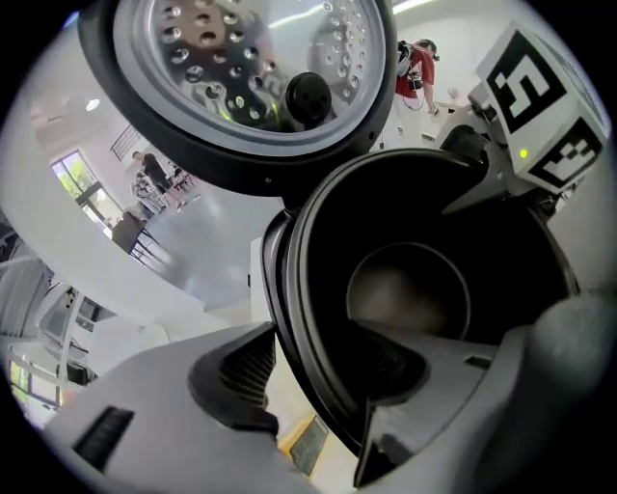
More than 4000mm between the camera and pixel column 193, row 210? Answer yes or no. Answer: No
Depth estimate for pixel column 239, row 237, please. Use mm. Roughly is fine. Reply in plain English. Answer: Pixel column 239, row 237 sits about 1460mm away.
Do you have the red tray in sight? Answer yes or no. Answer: No
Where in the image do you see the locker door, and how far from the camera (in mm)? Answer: I can't find the locker door in this picture.
